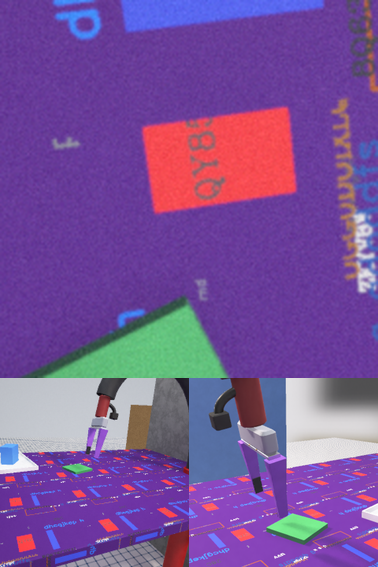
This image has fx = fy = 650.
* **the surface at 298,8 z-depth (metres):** 0.19
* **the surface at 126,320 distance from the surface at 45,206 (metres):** 0.04
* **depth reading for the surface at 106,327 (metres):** 0.21
